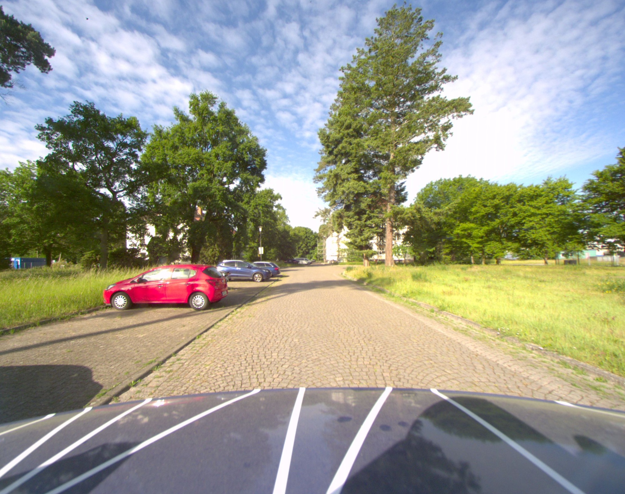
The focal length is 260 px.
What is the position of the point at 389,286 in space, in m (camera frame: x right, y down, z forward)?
(4.03, 2.08, 13.50)

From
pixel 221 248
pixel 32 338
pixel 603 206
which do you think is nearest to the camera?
pixel 32 338

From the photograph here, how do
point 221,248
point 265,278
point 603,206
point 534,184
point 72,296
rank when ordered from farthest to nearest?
point 221,248 → point 534,184 → point 603,206 → point 265,278 → point 72,296

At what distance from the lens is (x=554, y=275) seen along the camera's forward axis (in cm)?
1698

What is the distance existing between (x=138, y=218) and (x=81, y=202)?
5275mm

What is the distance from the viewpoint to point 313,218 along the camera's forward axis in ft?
117

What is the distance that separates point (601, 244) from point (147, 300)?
39.6 meters

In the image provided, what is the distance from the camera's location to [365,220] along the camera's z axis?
28.9 meters

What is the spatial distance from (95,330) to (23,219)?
48.2m

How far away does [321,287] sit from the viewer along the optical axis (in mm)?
14799

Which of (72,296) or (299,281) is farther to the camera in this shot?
(299,281)

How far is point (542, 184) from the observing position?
33.3m

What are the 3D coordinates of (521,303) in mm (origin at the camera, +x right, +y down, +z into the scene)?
(6383, 1747, 8042)

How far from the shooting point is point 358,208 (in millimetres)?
29549

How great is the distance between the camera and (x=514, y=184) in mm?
34348

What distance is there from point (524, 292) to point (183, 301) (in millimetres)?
13135

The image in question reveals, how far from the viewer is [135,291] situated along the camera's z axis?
7.87m

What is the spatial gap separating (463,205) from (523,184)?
6687 millimetres

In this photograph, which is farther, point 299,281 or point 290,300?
point 299,281

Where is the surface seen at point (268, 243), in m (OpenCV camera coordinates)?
(-12.54, -0.80, 72.11)

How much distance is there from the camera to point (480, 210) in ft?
112

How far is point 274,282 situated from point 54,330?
13.1 m

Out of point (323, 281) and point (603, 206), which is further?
point (603, 206)
